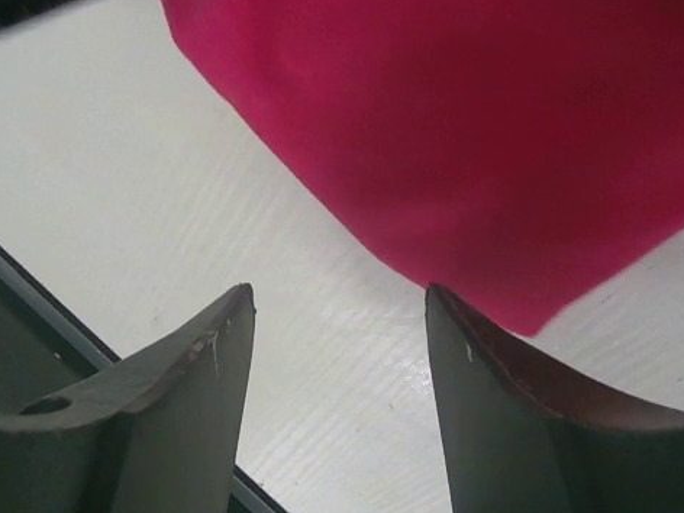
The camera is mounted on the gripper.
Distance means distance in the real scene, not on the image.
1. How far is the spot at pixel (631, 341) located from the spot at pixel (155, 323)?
approx 19.9cm
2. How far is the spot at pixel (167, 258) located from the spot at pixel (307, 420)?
approx 9.3cm
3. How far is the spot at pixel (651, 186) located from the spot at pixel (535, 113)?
approx 3.5cm
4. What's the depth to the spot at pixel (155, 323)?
It's 26.6cm away.
